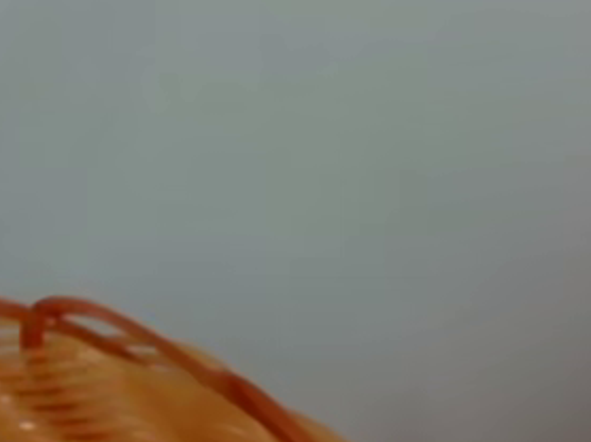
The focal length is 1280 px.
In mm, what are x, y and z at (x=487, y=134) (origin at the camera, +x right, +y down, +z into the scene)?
(53, -24, 362)

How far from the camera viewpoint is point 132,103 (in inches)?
18.11

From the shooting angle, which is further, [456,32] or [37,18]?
[37,18]

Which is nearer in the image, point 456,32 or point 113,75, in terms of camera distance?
point 456,32

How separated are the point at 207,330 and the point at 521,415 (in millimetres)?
107

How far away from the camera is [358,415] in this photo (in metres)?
0.344

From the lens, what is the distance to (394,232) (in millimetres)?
365

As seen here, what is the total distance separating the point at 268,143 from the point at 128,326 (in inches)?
2.89

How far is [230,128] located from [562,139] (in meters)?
0.119

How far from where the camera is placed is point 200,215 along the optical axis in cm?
41.3

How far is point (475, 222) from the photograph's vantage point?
1.151 feet

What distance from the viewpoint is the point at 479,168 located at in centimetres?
35.8

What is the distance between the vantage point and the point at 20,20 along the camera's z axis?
0.531 m

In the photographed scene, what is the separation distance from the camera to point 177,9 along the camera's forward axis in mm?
471

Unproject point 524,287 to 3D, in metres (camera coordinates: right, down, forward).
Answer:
(0.057, 0.016, 0.333)

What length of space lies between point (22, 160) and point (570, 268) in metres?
0.235

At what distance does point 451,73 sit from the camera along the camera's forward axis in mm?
380

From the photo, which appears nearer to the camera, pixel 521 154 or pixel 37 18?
pixel 521 154

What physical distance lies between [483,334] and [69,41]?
0.239 metres

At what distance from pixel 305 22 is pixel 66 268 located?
0.384 feet

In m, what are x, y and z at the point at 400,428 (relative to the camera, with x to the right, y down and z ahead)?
(0.026, 0.052, 0.335)
